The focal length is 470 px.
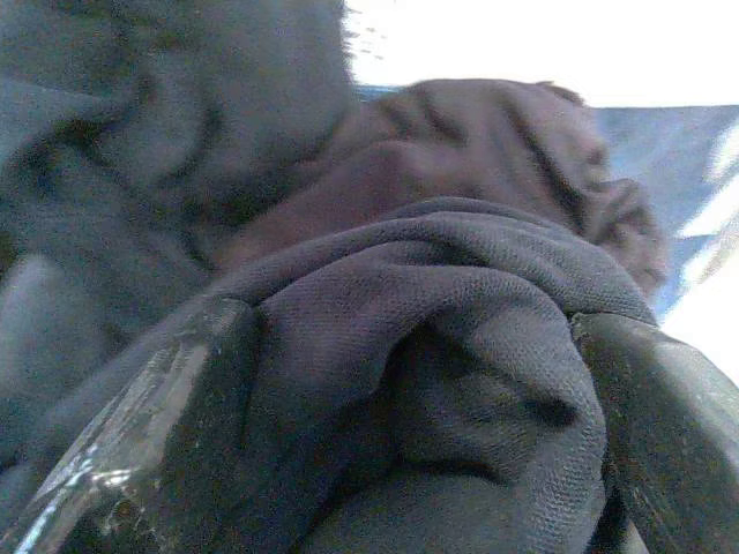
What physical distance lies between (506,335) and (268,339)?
0.150 ft

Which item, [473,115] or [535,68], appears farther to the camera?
[535,68]

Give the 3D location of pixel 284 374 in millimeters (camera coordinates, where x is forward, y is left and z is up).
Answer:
(88, 17, -18)

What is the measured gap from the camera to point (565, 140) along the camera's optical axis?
159 millimetres

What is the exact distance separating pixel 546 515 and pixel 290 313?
5.6cm

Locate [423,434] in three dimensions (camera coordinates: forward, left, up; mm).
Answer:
(88, -9, -29)

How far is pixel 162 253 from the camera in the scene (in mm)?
172

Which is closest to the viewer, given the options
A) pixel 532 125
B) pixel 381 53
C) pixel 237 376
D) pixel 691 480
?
pixel 691 480

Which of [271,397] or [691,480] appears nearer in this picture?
[691,480]

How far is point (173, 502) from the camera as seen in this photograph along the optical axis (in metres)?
0.062

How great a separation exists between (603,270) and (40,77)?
0.157 m

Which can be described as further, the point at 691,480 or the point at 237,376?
the point at 237,376

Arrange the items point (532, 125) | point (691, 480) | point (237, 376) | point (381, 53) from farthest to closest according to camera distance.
point (381, 53) > point (532, 125) > point (237, 376) > point (691, 480)

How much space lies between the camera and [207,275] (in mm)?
175

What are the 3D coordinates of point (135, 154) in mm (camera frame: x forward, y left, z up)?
(150, 77, 41)

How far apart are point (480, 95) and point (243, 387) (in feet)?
0.433

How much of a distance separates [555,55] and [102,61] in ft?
0.738

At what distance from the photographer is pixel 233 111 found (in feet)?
0.512

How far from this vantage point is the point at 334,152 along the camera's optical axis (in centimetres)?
17.9

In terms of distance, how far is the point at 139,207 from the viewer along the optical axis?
0.530ft

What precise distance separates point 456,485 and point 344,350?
0.031 meters

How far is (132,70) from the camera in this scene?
0.448ft

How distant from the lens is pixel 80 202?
15.6cm
